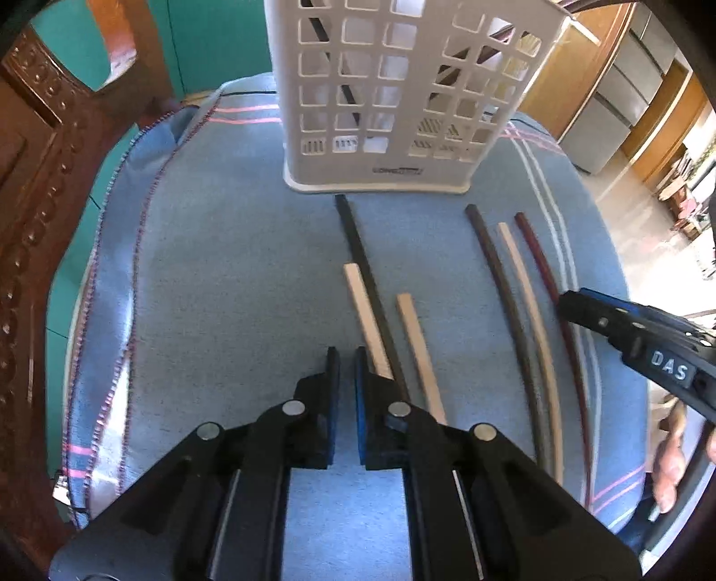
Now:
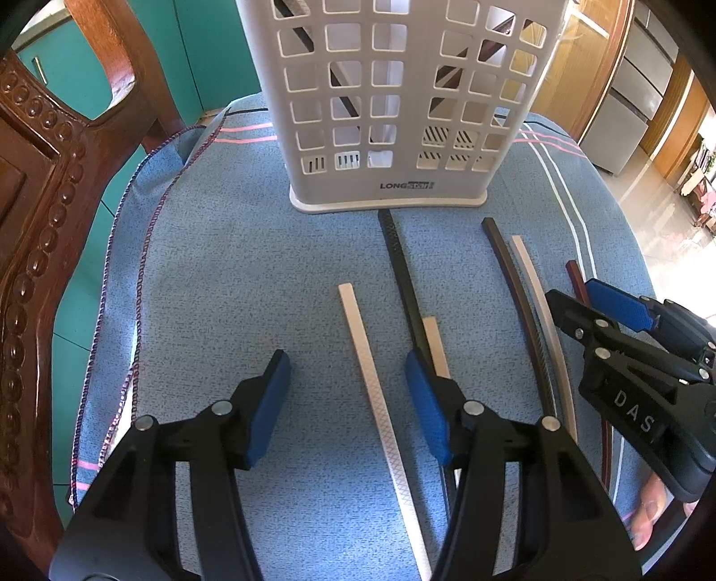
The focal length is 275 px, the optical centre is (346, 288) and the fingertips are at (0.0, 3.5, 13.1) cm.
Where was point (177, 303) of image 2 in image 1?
[176, 276]
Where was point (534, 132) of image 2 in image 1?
[517, 129]
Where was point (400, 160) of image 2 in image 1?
[394, 147]
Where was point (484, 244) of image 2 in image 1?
[468, 229]
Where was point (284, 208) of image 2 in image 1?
[278, 187]
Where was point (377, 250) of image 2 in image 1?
[367, 232]
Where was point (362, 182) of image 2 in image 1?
[356, 165]
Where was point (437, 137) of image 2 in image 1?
[430, 128]
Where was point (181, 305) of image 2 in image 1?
[180, 278]
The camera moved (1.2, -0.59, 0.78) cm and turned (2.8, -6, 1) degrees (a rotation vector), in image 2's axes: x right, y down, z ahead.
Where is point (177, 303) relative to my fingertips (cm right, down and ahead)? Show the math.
Match in image 1: (176, 276)
Lens distortion: noticeable, but triangulation still works here
With the camera's turn undone = (176, 276) rotated by (-2.8, 6, -1) degrees = (214, 292)
Shift in x = 214 - 177 = 37 px
Pixels from centre = 214 - 346 = -132 px
Depth = (focal length · move right - pixels from centre · move ahead) / shift = (275 · 1.2 - (-132) · 0.78) / 37 = (330 - (-102.96)) / 37 = 432.96 / 37 = 11.7 cm
Right of the camera ≈ -8.3 cm
Down from the camera ≈ 0.7 cm
From the fingertips = (right, down, depth) - fingertips = (-8.3, 0.7, 11.7) - (0.0, 3.5, 13.1) = (-8.3, -2.8, -1.4) cm
Would the fingertips close on that exact spot? no
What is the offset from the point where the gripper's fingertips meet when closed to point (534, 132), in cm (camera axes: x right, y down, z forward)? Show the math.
Match in image 1: (517, 129)
Lens distortion: too large to triangulate
Estimated depth ≈ 18.2 cm
Right of the camera ≈ 17.7 cm
Down from the camera ≈ -14.7 cm
From the fingertips = (right, down, depth) - fingertips = (17.7, -14.7, 18.2) - (0.0, 3.5, 13.1) = (17.7, -18.2, 5.1) cm
Would the fingertips close on that exact spot? no
